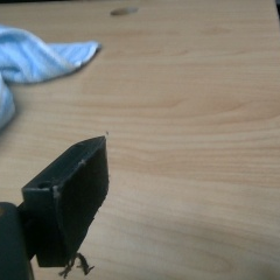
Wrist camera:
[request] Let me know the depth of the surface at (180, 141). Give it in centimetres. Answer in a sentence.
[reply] The depth of the surface at (180, 141) is 18.1 cm.
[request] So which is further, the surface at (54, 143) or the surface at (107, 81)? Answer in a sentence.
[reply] Of the two, the surface at (54, 143) and the surface at (107, 81), the farther is the surface at (107, 81).
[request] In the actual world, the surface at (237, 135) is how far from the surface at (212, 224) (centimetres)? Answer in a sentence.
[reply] In the real scene, the surface at (237, 135) and the surface at (212, 224) are separated by 7.2 cm, point to point.
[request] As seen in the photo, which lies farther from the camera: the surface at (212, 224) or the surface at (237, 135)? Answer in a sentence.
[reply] Between the surface at (212, 224) and the surface at (237, 135), the object deeper in the scene is the surface at (237, 135).
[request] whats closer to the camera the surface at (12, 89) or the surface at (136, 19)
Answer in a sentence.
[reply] Out of the surface at (12, 89) and the surface at (136, 19), closest to the camera is the surface at (12, 89).
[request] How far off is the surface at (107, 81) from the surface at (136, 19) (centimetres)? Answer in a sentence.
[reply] The surface at (136, 19) and the surface at (107, 81) sit about 19.0 cm from each other.
